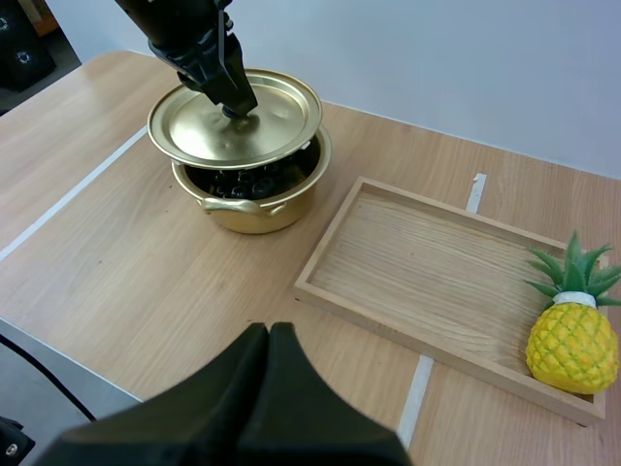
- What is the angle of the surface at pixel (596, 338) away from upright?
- approximately 88°
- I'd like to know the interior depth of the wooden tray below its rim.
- approximately 0.6 inches
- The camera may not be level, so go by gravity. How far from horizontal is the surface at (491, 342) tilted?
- approximately 1°
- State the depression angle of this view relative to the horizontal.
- approximately 53°
